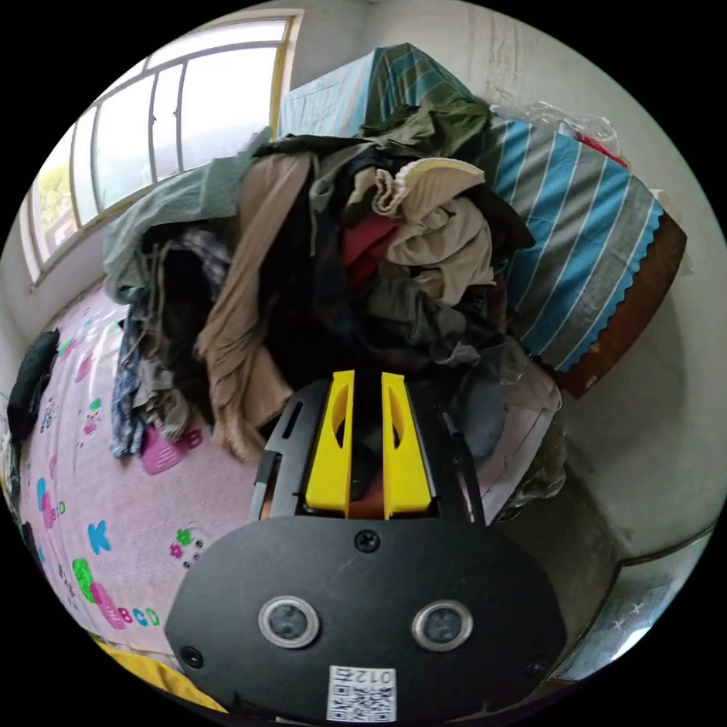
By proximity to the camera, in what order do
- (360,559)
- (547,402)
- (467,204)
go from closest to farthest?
1. (360,559)
2. (467,204)
3. (547,402)

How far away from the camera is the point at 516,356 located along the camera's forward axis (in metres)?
0.400

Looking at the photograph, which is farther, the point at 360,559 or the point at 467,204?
the point at 467,204

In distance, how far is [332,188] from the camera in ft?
0.728

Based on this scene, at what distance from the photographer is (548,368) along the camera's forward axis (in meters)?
0.407

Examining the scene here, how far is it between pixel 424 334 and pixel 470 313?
0.115m

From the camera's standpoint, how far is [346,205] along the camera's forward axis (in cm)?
23.4

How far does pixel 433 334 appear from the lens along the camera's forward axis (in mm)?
306

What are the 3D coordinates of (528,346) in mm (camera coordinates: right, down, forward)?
(370, -42, 408)

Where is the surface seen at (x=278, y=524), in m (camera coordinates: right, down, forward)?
(-0.022, 0.041, 0.044)

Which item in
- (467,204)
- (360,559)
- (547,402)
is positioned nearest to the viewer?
(360,559)

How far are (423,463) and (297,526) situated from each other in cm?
4.6

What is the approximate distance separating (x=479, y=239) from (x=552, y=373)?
1.188ft

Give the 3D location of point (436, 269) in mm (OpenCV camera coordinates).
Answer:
(118, -152, 321)

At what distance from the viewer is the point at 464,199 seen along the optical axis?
261mm

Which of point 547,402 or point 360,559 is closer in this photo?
point 360,559

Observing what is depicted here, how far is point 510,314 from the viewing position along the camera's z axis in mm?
415

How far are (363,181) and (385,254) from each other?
115 millimetres

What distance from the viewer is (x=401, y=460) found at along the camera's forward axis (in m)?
0.070

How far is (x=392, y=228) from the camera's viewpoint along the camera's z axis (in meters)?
0.279

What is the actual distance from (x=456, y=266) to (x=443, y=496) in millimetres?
353

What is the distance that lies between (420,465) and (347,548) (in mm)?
37
